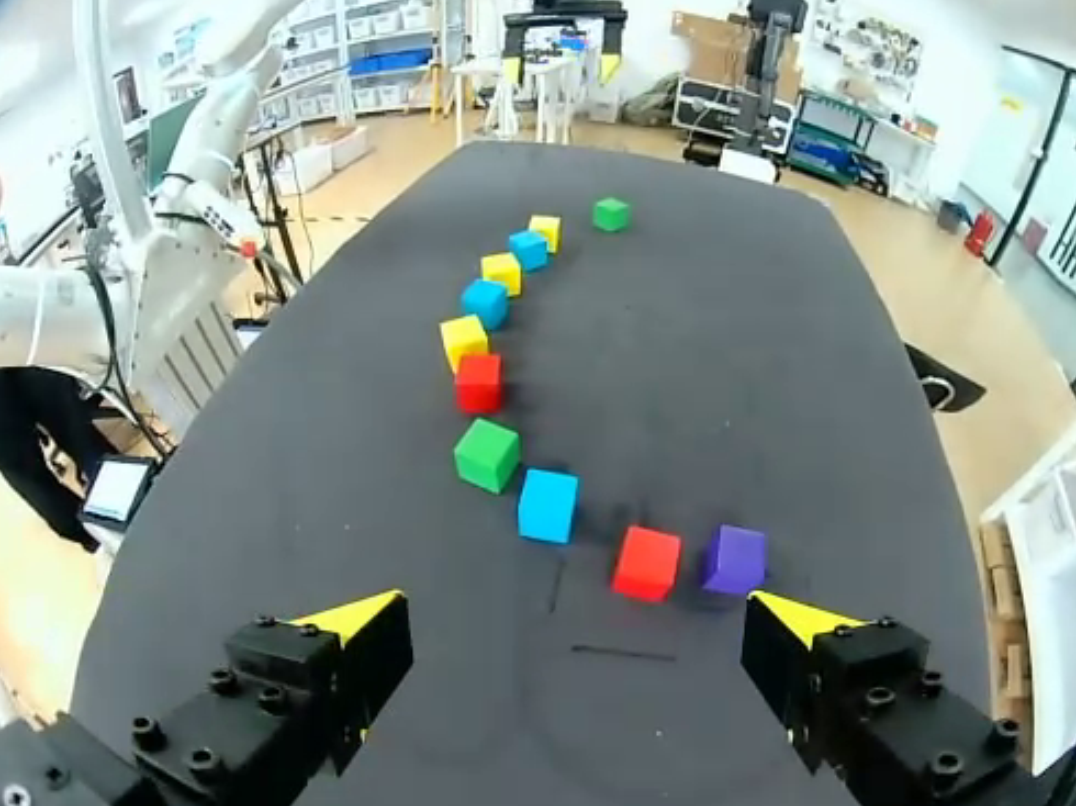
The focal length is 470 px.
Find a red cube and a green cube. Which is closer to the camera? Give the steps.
Red cube: at (651, 556), depth ≈ 24.0 cm
Green cube: at (488, 451), depth ≈ 27.3 cm
Depths: 24.0 < 27.3
Closer to the camera: red cube
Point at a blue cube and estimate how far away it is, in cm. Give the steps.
Position in the image: (547, 495)
Endpoints: (540, 538), (553, 473)
Size in the image = √((553 − 540)² + (538 − 473)²) = 66 px
Real size ≈ 3.8 cm
Depth = focal length × real size ÷ size in the image = 470 × 3.8 ÷ 66 = 27.1 cm
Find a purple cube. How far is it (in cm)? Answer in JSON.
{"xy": [734, 572], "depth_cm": 24.0}
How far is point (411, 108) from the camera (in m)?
3.21
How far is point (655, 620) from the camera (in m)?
0.24
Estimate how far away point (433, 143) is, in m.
2.62
